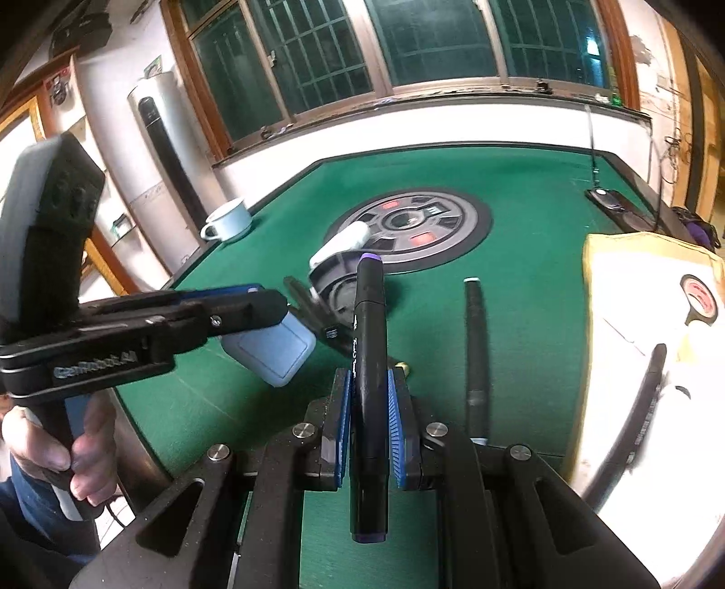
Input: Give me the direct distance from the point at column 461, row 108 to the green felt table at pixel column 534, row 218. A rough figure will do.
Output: 109 cm
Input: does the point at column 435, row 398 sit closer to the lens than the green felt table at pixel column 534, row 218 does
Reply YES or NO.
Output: YES
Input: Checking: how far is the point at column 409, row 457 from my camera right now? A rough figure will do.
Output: 7 cm
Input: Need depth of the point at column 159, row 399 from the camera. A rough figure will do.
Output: 24 cm
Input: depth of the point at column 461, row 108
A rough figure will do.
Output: 99 cm
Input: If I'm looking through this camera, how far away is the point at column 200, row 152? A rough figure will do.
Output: 146 cm
